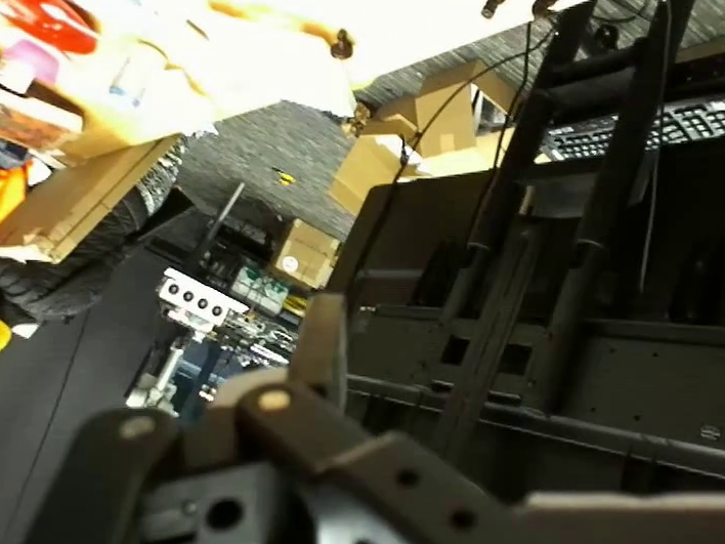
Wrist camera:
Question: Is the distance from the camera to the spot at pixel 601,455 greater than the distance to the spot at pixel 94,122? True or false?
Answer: False.

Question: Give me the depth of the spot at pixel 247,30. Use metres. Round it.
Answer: Roughly 1.16 m.

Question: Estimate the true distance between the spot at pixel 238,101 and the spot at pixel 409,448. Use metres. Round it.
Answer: 1.40 m

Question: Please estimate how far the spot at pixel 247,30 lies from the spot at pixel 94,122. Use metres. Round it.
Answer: approx 0.89 m

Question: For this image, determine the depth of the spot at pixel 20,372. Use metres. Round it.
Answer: Maybe 4.50 m.

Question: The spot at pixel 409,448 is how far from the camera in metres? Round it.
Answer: It's about 0.10 m away.

